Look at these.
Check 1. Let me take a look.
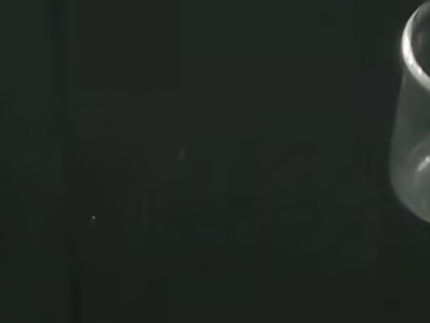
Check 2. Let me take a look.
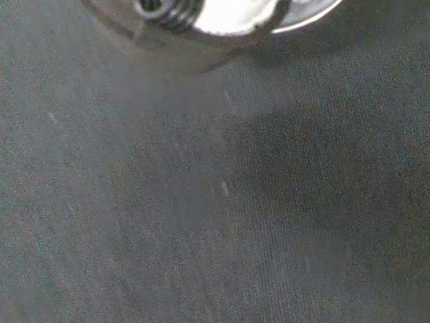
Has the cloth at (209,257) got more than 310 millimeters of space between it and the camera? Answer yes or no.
no
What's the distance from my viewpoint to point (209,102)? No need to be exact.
about 159 millimeters
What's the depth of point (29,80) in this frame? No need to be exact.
about 174 millimeters
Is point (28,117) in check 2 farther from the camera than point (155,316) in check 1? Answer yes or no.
no
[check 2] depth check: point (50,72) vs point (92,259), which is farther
point (50,72)
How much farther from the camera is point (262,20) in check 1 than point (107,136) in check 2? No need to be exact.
245 millimeters
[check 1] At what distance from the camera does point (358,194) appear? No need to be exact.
about 349 millimeters
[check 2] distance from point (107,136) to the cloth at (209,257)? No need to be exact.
about 48 millimeters
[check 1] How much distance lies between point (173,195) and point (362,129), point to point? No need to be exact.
about 83 millimeters
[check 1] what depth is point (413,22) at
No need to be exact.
about 294 millimeters
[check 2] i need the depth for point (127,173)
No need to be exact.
about 154 millimeters
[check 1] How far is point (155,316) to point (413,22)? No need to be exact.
about 137 millimeters
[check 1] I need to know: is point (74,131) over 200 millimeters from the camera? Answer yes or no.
yes
